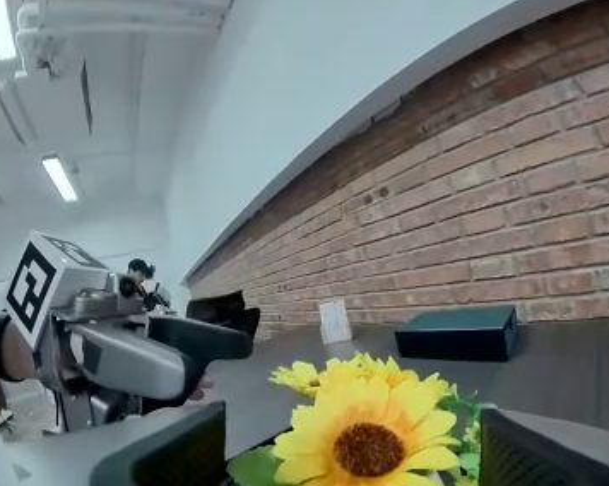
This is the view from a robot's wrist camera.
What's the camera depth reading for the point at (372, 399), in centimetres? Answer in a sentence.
Seen from the camera, the point at (372, 399) lies at a depth of 12.1 centimetres.

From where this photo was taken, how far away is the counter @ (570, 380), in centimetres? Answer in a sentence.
Along the camera's viewing axis, the counter @ (570, 380) is 21.2 centimetres out.

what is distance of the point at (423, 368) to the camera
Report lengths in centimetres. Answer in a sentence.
In this image, the depth of the point at (423, 368) is roughly 42.8 centimetres.

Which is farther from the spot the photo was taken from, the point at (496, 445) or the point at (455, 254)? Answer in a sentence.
Of the point at (496, 445) and the point at (455, 254), the camera is farther from the point at (455, 254).

